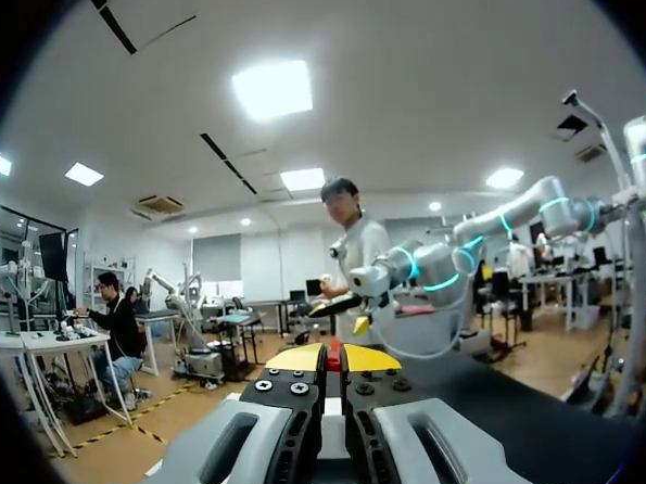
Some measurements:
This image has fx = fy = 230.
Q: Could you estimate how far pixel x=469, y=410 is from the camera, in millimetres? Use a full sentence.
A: Seen from the camera, pixel x=469, y=410 lies at a depth of 319 millimetres.
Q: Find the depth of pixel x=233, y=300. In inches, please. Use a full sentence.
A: The distance from the camera to pixel x=233, y=300 is 153.1 inches.
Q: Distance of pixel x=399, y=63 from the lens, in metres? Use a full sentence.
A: The camera sees pixel x=399, y=63 at a depth of 1.342 metres.
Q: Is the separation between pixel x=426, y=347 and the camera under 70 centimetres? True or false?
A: false
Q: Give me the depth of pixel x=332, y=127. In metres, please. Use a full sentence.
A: In this image, the depth of pixel x=332, y=127 is roughly 2.204 metres.
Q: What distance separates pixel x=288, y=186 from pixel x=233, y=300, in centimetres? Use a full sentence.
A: The actual distance between pixel x=288, y=186 and pixel x=233, y=300 is close to 224.2 centimetres.
